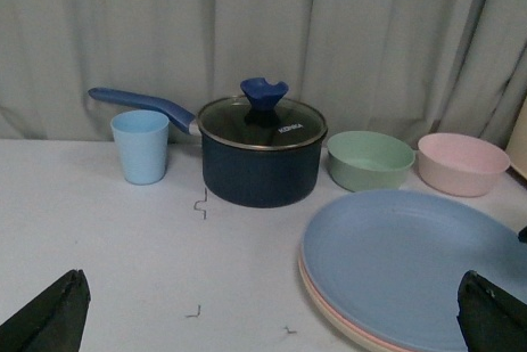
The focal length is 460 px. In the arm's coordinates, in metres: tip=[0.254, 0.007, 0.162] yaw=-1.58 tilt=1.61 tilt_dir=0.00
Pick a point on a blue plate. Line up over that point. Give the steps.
Blue plate: at (423, 263)
Going straight down, the gripper lands: below the picture
Gap right in the picture ~ 0.211 m
Gap up in the picture ~ 0.301 m
Picture right, in the arm's axes = (cos(yaw), sin(yaw)) = (cos(-1.58), sin(-1.58)) = (-0.009, -1.000)
Picture up, in the arm's axes = (-sin(yaw), cos(yaw)) = (1.000, -0.009)
Move = gap right * picture right + gap up * picture up = 0.211 * (-0.009, -1.000) + 0.301 * (1.000, -0.009) = (0.299, -0.214) m
New position = tip + move = (0.254, 0.007) + (0.299, -0.214) = (0.553, -0.207) m
Distance to move = sqrt(0.299**2 + (-0.214)**2) = 0.368 m
Lined up before moving (within 0.02 m)? 0.368 >= 0.02, so no
